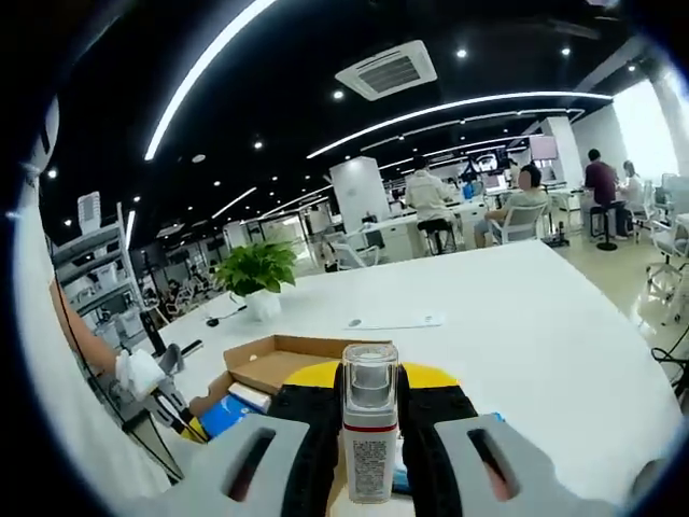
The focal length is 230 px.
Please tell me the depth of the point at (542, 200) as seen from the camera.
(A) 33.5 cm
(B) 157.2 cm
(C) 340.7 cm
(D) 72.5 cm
(B) 157.2 cm
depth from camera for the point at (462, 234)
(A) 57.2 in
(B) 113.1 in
(B) 113.1 in
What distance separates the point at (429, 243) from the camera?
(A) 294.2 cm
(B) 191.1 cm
(A) 294.2 cm
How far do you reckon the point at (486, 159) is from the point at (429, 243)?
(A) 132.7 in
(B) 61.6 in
(B) 61.6 in
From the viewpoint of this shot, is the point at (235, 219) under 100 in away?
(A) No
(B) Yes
(A) No
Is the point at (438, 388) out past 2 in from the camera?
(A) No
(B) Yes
(B) Yes
